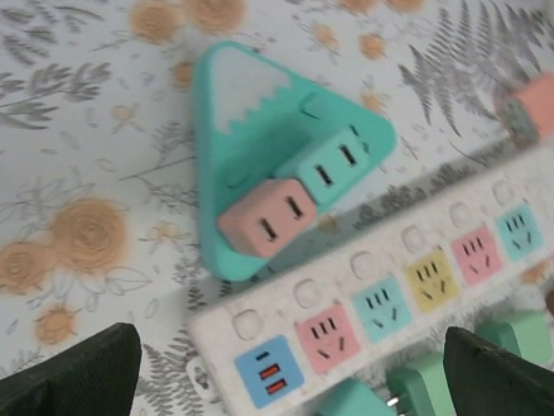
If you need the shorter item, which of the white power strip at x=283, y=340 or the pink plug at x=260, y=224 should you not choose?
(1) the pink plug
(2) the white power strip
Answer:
(2)
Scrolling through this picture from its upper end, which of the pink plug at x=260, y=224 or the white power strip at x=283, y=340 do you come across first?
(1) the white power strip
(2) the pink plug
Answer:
(2)
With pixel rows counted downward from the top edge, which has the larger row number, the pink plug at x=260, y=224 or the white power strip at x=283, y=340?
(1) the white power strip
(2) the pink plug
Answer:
(1)
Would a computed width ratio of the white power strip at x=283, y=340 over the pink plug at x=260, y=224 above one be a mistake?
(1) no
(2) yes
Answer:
(1)
